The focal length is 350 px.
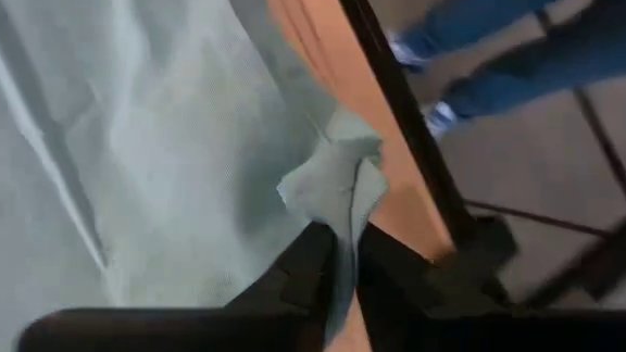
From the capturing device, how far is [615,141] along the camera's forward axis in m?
1.340

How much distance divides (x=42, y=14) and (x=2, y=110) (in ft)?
0.154

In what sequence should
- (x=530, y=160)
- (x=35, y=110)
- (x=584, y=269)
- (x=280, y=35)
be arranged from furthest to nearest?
(x=530, y=160) → (x=584, y=269) → (x=280, y=35) → (x=35, y=110)

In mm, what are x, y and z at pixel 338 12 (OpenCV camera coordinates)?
(15, -96, 205)

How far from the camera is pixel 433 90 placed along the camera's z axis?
1.093 metres

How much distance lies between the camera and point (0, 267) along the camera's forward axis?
0.138m

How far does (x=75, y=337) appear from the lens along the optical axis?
3.4cm

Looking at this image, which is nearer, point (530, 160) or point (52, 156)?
point (52, 156)

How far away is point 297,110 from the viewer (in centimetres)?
18.5

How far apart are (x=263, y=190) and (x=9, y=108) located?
0.376 ft

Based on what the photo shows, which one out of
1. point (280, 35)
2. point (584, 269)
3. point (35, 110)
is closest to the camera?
point (35, 110)

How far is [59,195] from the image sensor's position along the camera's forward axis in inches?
5.82

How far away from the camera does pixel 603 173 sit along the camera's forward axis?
130.1 cm

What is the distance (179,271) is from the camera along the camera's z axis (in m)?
0.159

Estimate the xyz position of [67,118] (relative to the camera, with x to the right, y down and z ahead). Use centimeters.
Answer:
(-10.9, -2.5, 15.3)

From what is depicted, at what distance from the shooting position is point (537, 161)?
1.203m

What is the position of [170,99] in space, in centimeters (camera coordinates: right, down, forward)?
(-6.9, -3.7, 16.7)

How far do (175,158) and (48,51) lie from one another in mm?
73

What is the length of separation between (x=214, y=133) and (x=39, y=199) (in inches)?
3.09

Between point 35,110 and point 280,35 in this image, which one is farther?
point 280,35

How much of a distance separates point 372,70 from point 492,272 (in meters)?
0.138

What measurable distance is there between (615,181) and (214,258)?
64.54 inches

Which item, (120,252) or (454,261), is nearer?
(120,252)
